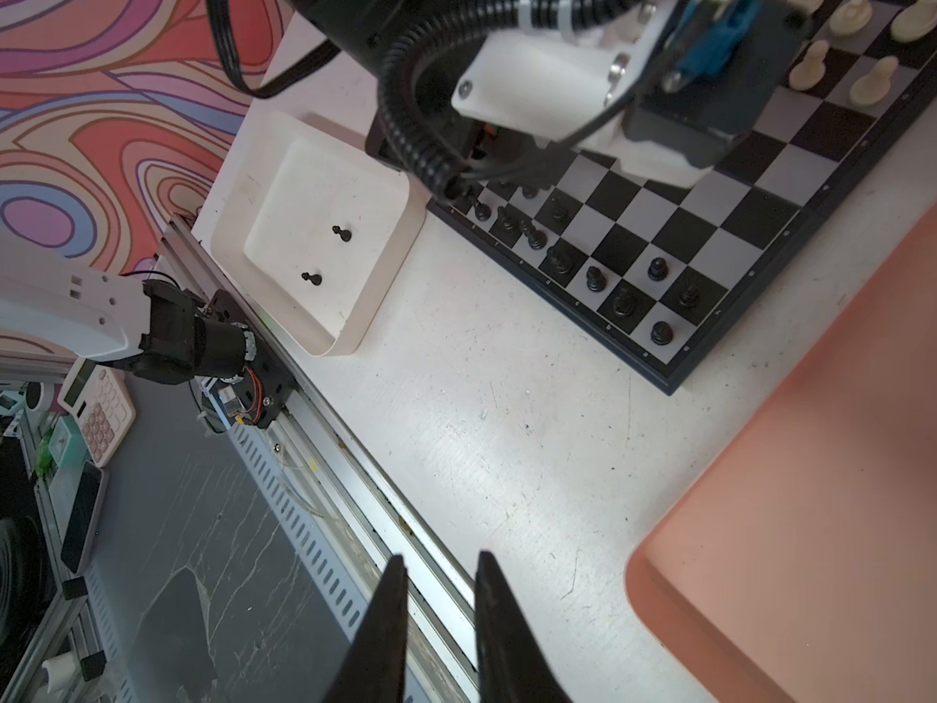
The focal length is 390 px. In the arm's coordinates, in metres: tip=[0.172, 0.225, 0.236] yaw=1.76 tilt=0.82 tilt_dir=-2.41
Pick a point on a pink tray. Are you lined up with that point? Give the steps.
Pink tray: pixel (868, 456)
Where the gripper would land, going straight down: (583, 483)
Gap right in the image ≈ 0.151 m
Gap up in the image ≈ 0.020 m
Image right, in the arm's axes = (cos(yaw), sin(yaw)) = (cos(1.76), sin(1.76)) = (-0.188, 0.982)
Image up, in the arm's axes = (-sin(yaw), cos(yaw)) = (-0.982, -0.188)
Move = gap right · image right + gap up · image up = 0.151 · (-0.188, 0.982) + 0.020 · (-0.982, -0.188) = (-0.048, 0.145) m
New position = tip + move = (0.172, 0.225) + (-0.048, 0.145) = (0.124, 0.370) m
Distance to move = √((-0.048)² + 0.145²) = 0.153 m
Lined up (within 0.02 m)? 0.153 ≥ 0.02, so no
